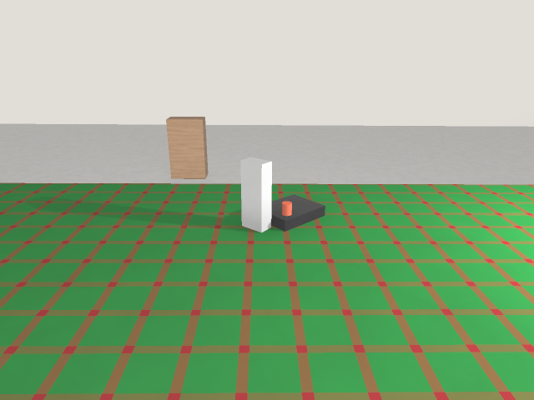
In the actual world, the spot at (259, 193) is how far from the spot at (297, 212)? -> Approx. 8 centimeters
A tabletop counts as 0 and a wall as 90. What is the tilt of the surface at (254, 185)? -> Approx. 90°
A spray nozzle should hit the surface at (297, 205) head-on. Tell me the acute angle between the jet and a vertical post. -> Approx. 0°
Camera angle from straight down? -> Approx. 69°
